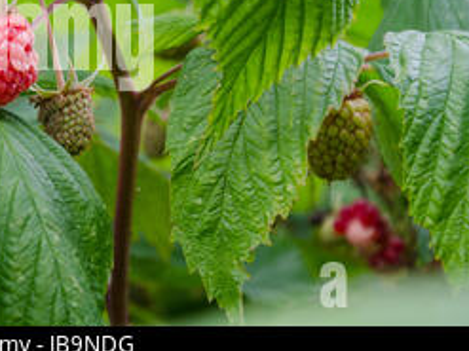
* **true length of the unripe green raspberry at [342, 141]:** 1.9 cm.
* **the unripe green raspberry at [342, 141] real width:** 1.1 cm.
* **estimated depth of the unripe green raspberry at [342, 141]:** 30.3 cm.
